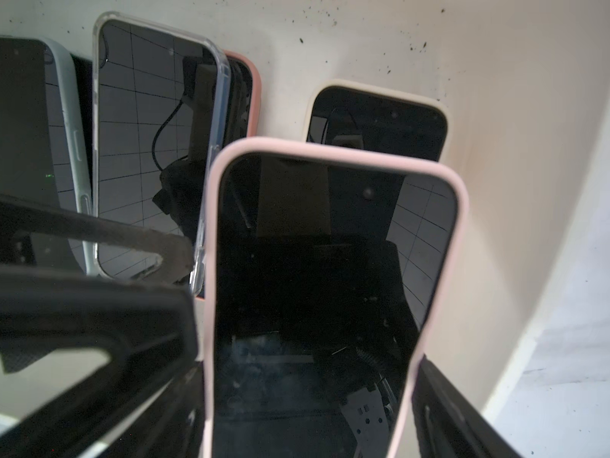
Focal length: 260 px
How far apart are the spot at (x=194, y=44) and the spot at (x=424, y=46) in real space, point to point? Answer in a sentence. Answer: The direct distance between the spot at (x=194, y=44) and the spot at (x=424, y=46) works out to 131 millimetres.
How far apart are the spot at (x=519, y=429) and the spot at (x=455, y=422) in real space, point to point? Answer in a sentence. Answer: The direct distance between the spot at (x=519, y=429) and the spot at (x=455, y=422) works out to 226 millimetres.
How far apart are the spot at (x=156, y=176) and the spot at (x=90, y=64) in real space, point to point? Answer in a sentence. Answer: The direct distance between the spot at (x=156, y=176) and the spot at (x=90, y=64) works out to 78 millimetres.
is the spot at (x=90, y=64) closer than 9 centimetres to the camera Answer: No.
